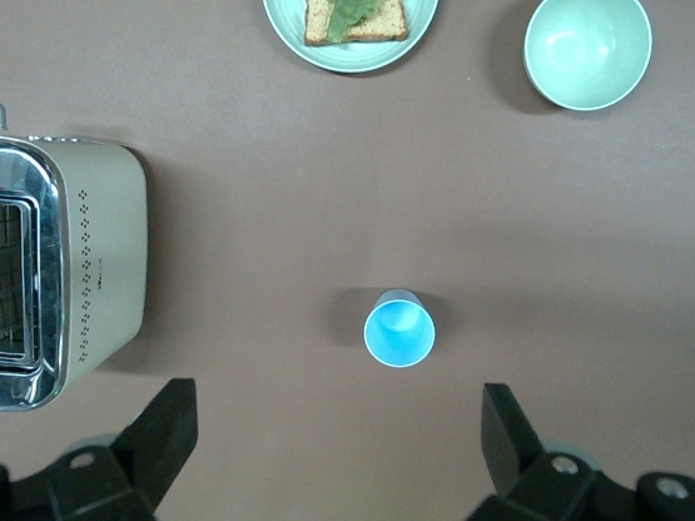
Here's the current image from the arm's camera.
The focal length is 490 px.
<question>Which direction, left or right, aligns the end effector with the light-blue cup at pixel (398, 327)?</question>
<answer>right</answer>
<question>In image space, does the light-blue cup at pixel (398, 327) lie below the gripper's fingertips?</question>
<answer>no</answer>
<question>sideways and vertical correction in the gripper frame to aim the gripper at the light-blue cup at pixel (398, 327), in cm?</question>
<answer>4.4 centimeters right; 10.1 centimeters down</answer>
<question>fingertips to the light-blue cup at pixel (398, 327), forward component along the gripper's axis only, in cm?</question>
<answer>42.6 centimeters</answer>
